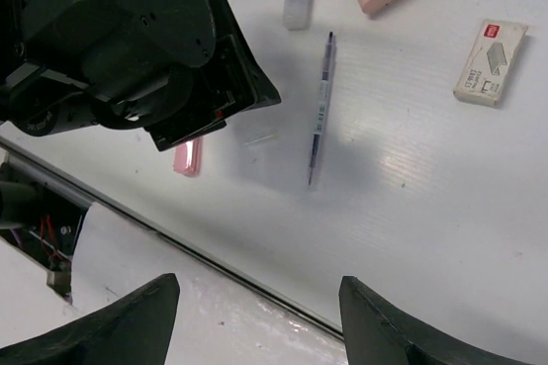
| the pink highlighter near 187,163 left/right of gripper | left |
| forward gap from the gripper tips along the tool axis to the pink highlighter near 187,163 | 24.1 cm |
| the pen near 325,79 distance along gripper axis | 25.0 cm |
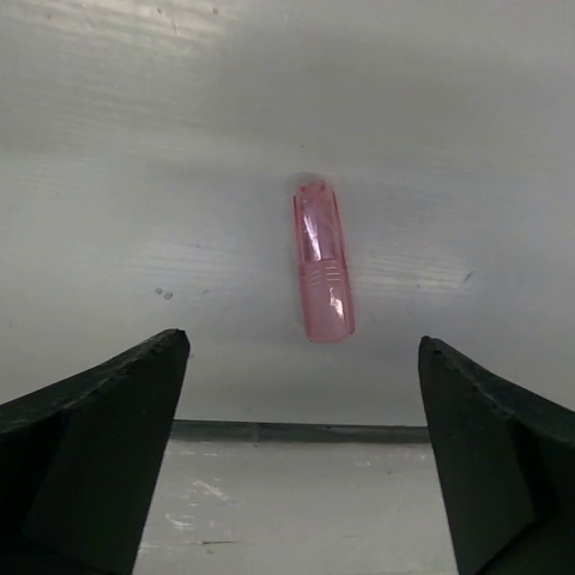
| forward gap from the gripper tips along the tool axis to the pink highlighter near 325,284 | 7.4 cm |
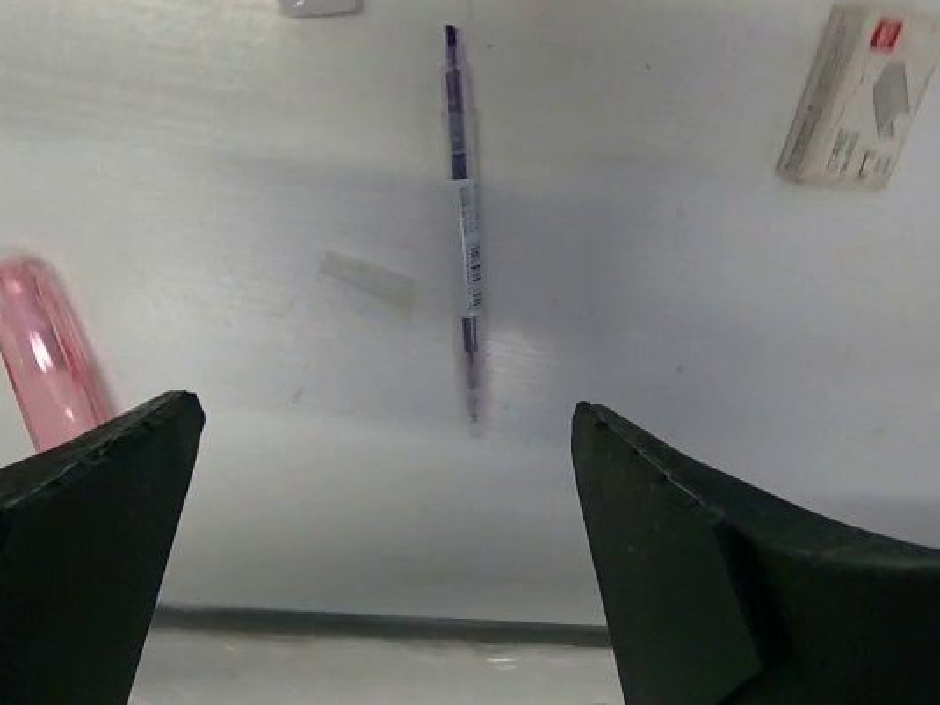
| forward gap from the gripper tips along the tool axis to the pink highlighter near 55,382 | 5.4 cm |
